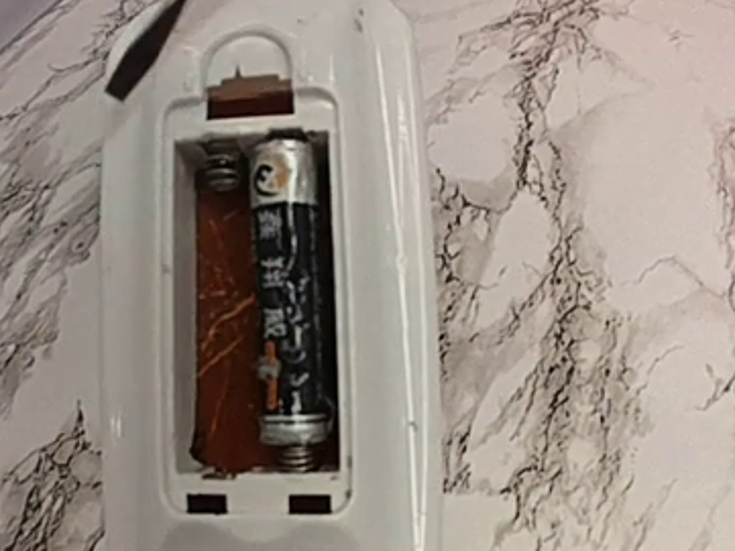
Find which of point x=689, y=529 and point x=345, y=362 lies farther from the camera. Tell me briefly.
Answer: Point x=689, y=529.
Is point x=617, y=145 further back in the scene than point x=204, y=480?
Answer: Yes.
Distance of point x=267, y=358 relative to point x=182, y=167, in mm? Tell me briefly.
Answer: approx 30 mm
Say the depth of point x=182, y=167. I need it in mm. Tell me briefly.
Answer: Looks like 94 mm.
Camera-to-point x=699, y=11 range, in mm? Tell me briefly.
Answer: I'd say 382 mm.
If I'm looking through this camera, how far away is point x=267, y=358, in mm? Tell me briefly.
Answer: It's roughly 90 mm from the lens.
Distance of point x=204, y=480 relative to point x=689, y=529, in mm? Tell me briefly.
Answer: Somewhere around 194 mm.
